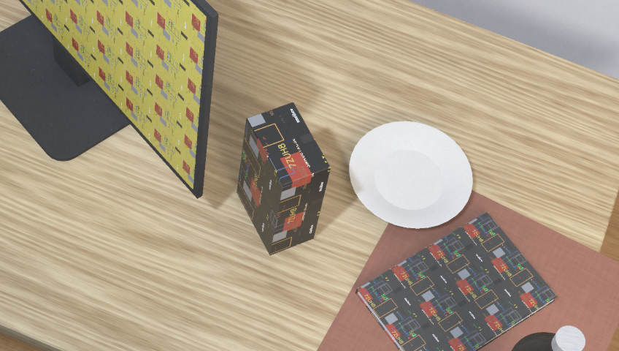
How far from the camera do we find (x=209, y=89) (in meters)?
1.43

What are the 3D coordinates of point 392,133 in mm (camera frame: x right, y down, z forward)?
(111, -56, 1784)

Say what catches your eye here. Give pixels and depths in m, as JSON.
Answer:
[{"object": "plate", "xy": [410, 175], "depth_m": 1.766}, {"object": "book", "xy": [457, 291], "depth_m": 1.673}]

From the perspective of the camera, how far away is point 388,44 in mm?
1880

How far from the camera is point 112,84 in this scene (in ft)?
5.37

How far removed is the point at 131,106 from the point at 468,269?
470 millimetres

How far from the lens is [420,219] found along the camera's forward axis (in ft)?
5.65

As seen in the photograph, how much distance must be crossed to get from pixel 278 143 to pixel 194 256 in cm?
20.6

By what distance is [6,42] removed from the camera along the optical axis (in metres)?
1.80

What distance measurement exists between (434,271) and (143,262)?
1.199ft

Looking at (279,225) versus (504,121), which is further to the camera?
(504,121)

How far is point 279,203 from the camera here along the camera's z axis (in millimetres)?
1573

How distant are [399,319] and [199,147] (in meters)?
0.34

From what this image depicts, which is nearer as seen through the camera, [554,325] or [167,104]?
[167,104]

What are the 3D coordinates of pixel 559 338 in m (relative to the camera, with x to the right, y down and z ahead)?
(0.247, 0.161, 1.321)

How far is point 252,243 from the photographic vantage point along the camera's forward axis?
5.548ft

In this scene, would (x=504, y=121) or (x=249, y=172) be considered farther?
(x=504, y=121)

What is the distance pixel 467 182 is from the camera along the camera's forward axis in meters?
1.75
